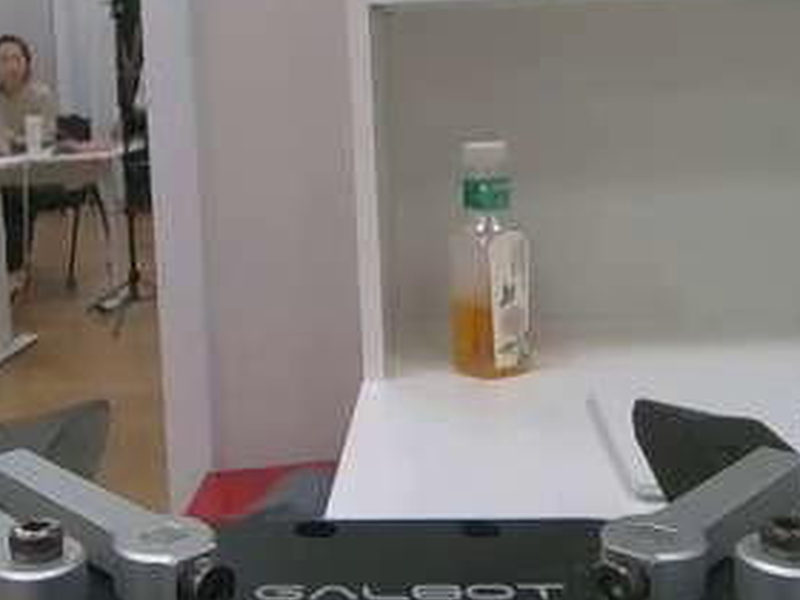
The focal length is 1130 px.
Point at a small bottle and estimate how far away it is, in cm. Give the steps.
Location: (492, 347)
Edges: (491, 141), (491, 375)
Span in pixels = 375 - 141 = 234 px
Physical span ≈ 20.3 cm
Distance from the camera = focal length * physical span / span in pixels = 1130 * 20.3 / 234 = 98.0 cm
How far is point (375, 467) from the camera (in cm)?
78.6
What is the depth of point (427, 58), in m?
1.19
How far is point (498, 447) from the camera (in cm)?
81.2
